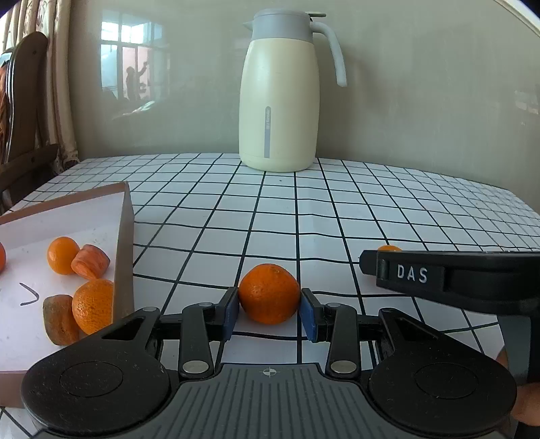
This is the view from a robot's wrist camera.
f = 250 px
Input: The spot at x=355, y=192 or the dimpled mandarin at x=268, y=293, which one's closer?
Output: the dimpled mandarin at x=268, y=293
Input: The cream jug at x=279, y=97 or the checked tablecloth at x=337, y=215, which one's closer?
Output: the checked tablecloth
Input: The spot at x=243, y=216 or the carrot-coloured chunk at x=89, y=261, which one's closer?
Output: the carrot-coloured chunk at x=89, y=261
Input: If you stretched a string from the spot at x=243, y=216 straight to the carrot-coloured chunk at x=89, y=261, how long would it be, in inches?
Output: Straight line: 6.5 in.
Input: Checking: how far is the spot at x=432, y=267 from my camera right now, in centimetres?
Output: Roughly 8.5 cm from the viewpoint.
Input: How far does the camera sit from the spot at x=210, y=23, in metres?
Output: Approximately 0.369 m.
